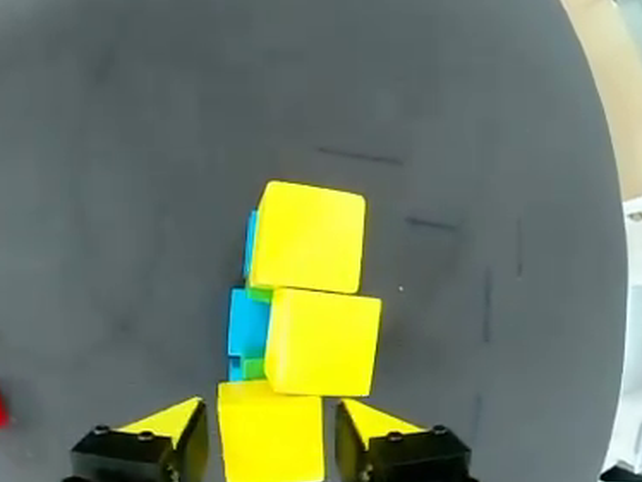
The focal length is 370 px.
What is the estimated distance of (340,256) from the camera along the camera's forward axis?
0.345 feet

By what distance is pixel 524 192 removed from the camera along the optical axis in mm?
242

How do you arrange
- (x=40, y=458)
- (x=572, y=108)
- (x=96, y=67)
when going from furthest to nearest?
(x=572, y=108)
(x=96, y=67)
(x=40, y=458)

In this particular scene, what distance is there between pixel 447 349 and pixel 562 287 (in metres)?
0.122

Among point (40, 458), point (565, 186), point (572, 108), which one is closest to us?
point (40, 458)

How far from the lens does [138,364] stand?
163 mm

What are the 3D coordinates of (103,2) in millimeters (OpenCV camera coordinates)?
(-153, -184, 191)

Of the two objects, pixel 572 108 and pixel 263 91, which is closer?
pixel 263 91

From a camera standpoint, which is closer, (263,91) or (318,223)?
(318,223)

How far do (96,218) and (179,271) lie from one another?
0.186ft

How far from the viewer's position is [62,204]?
0.545 ft

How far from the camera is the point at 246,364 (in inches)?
5.74

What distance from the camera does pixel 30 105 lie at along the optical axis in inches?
6.62

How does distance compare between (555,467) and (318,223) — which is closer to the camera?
(318,223)

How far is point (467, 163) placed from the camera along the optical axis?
9.10 inches

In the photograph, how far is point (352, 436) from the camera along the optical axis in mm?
84

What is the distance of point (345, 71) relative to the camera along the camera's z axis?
0.220m

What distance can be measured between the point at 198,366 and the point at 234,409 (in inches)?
3.55

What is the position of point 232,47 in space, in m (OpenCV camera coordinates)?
(-0.053, -0.126, 0.205)

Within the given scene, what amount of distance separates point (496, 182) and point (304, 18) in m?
0.176

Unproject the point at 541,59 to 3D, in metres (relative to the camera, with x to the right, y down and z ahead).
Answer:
(0.226, -0.187, 0.283)

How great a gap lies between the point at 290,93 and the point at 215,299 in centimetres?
12.9

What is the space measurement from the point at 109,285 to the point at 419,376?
0.600 feet
